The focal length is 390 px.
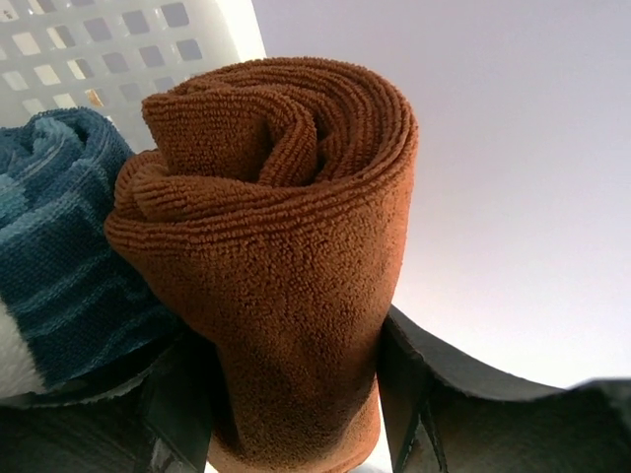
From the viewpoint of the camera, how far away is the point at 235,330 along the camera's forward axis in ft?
0.283

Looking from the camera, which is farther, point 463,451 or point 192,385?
point 192,385

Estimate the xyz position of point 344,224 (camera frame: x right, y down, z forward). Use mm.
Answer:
(5, -3, 80)

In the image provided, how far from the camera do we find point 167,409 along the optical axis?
8.5 cm

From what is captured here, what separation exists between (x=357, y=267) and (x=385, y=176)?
0.068ft

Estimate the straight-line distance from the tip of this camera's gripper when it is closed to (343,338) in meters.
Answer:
0.057

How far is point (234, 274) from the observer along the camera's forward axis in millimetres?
78

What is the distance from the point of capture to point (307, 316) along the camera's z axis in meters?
0.088

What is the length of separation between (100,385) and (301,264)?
0.146ft

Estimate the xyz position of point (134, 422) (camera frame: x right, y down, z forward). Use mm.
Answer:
(-35, 34, 70)

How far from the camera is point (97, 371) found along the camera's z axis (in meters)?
0.081

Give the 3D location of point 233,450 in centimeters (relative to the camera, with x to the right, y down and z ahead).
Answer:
(-2.7, 6.4, 11.5)

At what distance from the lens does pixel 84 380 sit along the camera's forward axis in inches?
2.98

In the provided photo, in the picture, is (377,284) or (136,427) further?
(377,284)

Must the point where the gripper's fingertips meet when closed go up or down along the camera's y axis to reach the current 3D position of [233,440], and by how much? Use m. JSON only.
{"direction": "down", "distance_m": 0.035}

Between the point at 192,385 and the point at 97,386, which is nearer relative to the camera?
the point at 97,386

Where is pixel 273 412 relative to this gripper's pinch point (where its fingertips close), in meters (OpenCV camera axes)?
(-0.005, 0.022, -0.047)

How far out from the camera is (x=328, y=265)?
0.268 feet

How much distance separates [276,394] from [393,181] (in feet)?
0.199

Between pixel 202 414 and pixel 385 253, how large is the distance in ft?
0.238

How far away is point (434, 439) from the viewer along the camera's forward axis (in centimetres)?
7.4

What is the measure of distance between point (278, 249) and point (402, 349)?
4.5 centimetres

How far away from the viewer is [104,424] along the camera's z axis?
0.060 m

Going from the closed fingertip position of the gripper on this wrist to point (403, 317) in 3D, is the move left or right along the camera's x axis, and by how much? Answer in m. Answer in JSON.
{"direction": "right", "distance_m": 0.033}

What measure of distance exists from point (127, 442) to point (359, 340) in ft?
0.175
